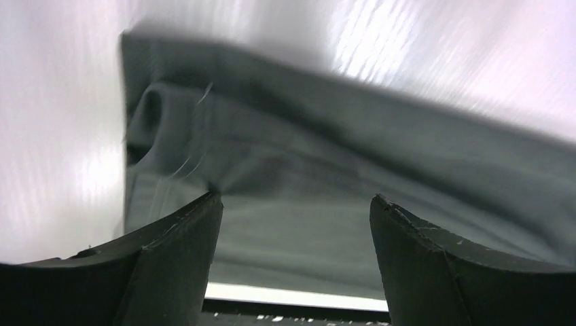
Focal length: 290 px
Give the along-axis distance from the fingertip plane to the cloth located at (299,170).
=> 1.3 inches
